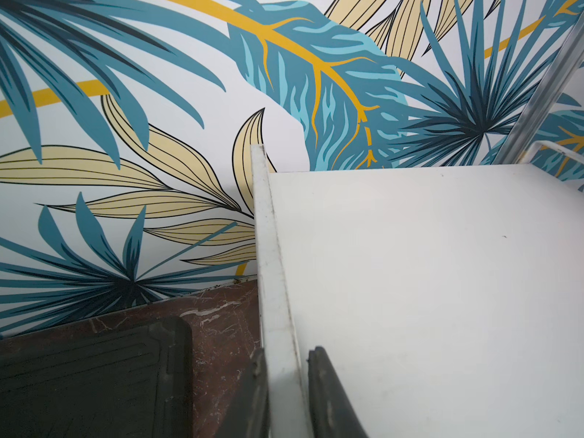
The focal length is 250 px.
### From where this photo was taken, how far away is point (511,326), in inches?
5.1 inches

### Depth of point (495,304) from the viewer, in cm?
13.8 centimetres

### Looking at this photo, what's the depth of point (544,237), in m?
0.180 metres

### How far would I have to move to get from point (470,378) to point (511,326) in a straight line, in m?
0.041 metres

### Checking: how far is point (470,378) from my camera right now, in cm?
11.0 centimetres

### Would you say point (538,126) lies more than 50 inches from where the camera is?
no

